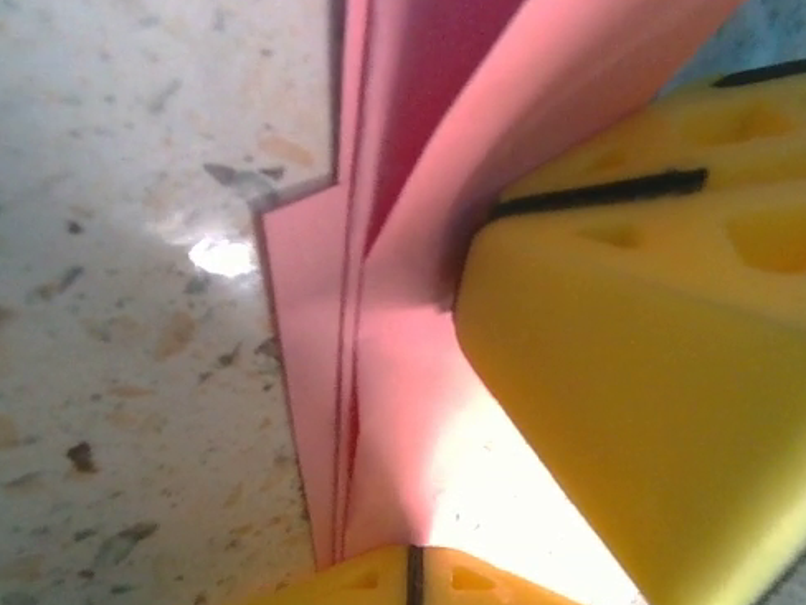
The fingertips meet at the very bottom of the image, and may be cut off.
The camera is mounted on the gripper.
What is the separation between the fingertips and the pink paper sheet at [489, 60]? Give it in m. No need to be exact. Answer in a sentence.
The straight-line distance between the gripper tips and the pink paper sheet at [489, 60] is 0.07 m.
